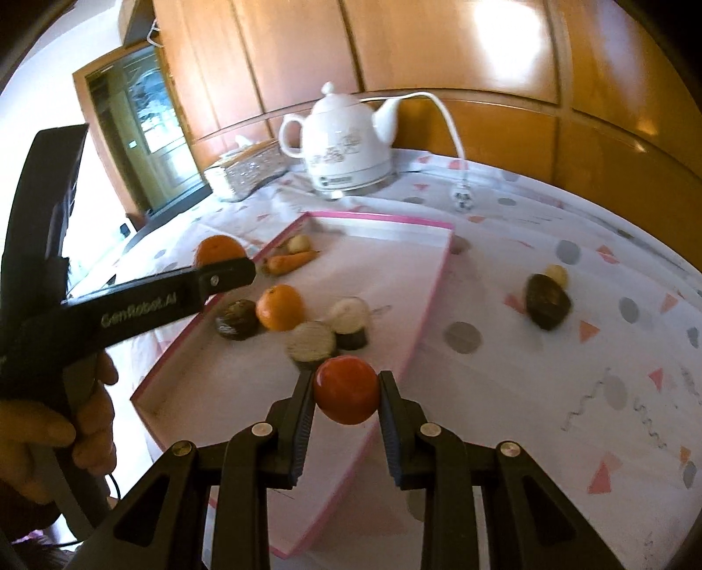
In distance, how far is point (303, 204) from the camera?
0.407 m

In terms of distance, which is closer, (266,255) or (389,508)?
(389,508)

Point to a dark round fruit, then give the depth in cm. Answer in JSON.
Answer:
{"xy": [237, 318], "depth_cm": 22.4}

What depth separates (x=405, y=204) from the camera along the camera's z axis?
1.076 feet

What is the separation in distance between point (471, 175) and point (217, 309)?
0.414 meters

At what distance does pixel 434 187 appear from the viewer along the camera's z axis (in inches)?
15.22

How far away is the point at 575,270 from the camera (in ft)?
0.706

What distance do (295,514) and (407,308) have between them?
0.178 meters

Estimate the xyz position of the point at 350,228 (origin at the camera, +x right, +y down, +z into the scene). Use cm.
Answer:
(0.7, -9.2, 31.4)

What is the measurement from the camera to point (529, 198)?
12.66 inches

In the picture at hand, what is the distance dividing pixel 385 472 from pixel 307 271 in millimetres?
211

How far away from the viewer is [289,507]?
0.130 m

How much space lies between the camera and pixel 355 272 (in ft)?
0.886

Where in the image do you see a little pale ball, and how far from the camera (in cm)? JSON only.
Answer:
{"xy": [299, 242], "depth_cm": 29.5}

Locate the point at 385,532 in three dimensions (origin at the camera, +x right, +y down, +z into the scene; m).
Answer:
(0.023, 0.129, 0.112)

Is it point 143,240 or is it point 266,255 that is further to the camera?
point 143,240

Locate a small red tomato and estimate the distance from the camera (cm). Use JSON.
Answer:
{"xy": [346, 390], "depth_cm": 10.4}

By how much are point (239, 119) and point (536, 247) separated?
3.155 ft

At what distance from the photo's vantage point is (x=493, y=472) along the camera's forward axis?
0.060m

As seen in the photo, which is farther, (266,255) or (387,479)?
(266,255)
